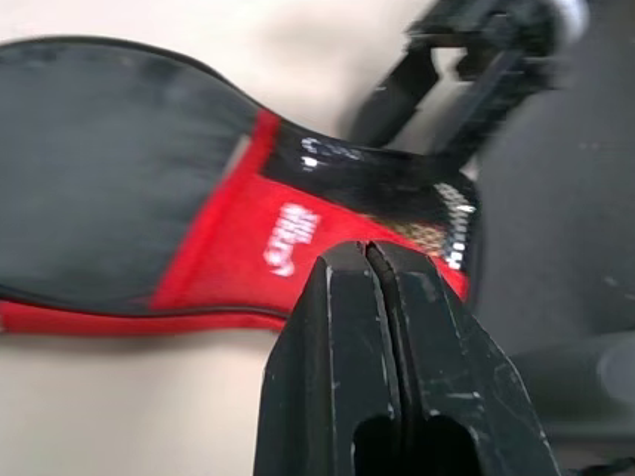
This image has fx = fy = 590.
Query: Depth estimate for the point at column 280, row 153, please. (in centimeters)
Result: ~27.7 centimetres
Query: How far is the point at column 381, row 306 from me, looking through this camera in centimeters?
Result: ~7.3 centimetres
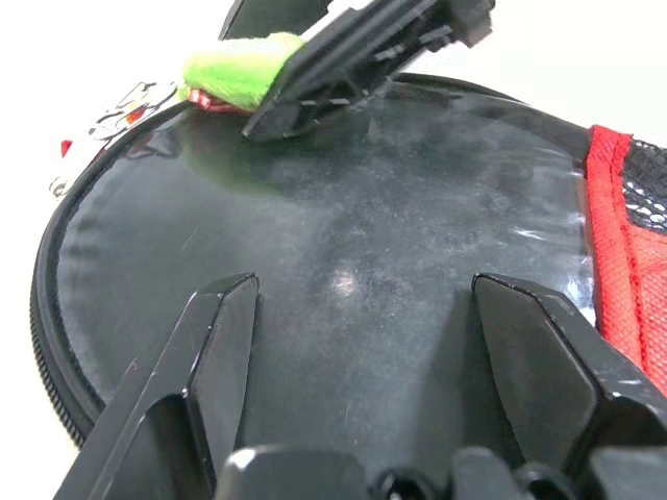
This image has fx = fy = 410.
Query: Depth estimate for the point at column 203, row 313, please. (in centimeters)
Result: ~7.5 centimetres
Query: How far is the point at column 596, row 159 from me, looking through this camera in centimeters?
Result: ~14.1 centimetres
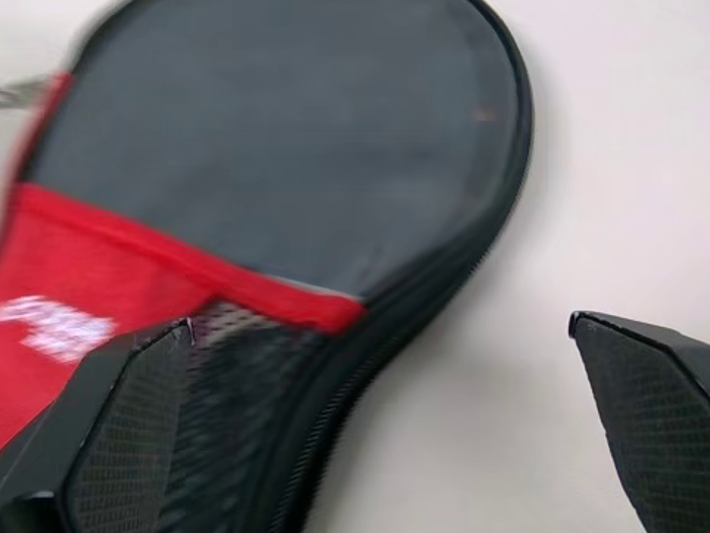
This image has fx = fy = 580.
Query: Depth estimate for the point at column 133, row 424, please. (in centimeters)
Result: ~7.4 centimetres
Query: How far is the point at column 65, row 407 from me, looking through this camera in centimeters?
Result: ~6.6 centimetres
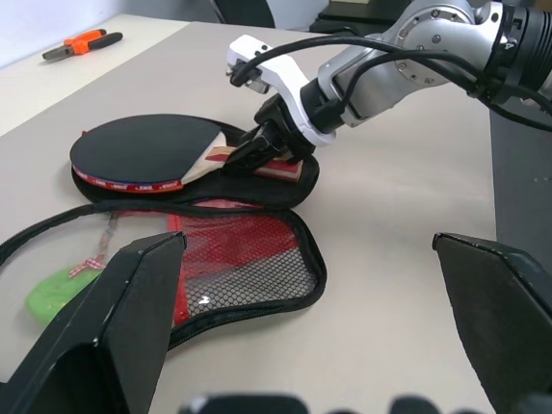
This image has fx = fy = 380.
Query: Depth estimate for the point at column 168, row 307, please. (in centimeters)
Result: ~8.8 centimetres
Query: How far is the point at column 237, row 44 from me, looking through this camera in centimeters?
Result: ~33.6 centimetres
